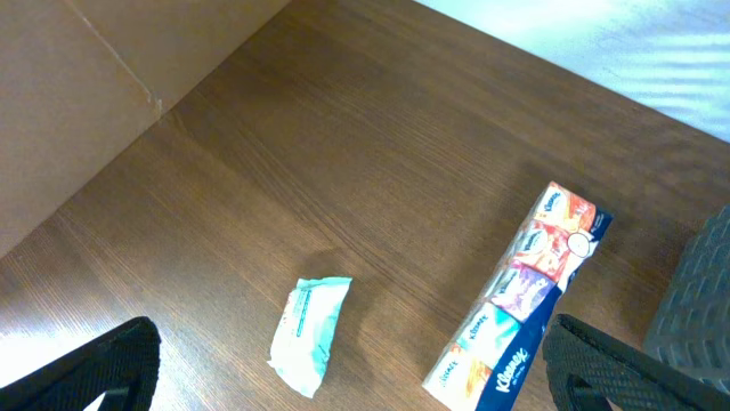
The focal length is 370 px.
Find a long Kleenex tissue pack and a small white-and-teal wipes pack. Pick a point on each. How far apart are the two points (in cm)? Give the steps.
Long Kleenex tissue pack: at (475, 378), depth ≈ 34.7 cm
Small white-and-teal wipes pack: at (308, 323), depth ≈ 39.1 cm
Offset in the image plane ≈ 16.8 cm
Depth offset = 39.1 - 34.7 = 4.4 cm
Distance = √(offset in the image plane² + depth offset²) = √(16.8² + 4.4²) = 17.4 cm
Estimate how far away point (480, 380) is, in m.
0.346
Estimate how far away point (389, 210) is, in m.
0.484
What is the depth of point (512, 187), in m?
0.485
